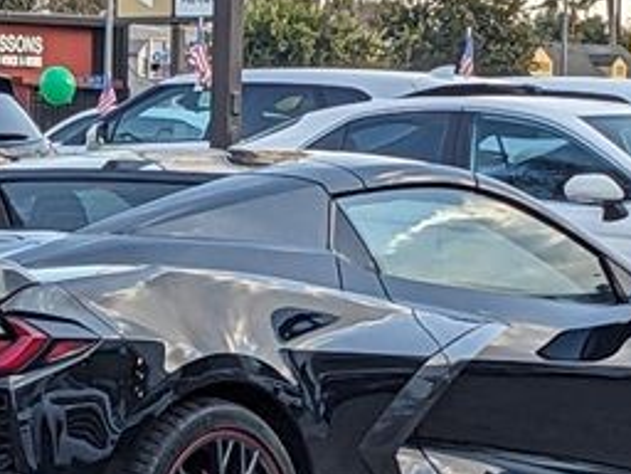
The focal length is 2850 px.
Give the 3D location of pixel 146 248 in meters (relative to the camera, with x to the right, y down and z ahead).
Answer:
(-0.41, 0.03, 6.90)

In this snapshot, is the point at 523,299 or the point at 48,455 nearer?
the point at 48,455

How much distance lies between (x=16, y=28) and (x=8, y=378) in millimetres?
53092

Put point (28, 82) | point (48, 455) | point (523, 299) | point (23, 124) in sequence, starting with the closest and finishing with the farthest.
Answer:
point (48, 455)
point (523, 299)
point (23, 124)
point (28, 82)

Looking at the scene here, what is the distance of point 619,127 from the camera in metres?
14.6

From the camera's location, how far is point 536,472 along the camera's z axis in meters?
7.54

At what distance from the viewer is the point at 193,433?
6551mm

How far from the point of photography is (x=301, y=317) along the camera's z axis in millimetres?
6980

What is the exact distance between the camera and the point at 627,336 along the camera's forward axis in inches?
312

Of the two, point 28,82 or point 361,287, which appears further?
point 28,82

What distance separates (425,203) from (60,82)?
30.8 meters

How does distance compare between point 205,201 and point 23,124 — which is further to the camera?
point 23,124

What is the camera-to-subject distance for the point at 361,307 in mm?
7193

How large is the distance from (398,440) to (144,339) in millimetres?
924

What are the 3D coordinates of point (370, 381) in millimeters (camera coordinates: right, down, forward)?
(138, 358, 7080)

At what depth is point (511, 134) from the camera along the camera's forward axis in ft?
47.4

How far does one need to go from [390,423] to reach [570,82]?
39.6 ft

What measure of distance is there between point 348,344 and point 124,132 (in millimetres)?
12893

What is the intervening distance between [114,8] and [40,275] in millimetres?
35233

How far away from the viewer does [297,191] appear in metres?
7.43

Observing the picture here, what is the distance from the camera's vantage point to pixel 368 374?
7077 millimetres

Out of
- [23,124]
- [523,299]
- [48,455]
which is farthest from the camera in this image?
[23,124]

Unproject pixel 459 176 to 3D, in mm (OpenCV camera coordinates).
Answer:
(400, -167, 7969)
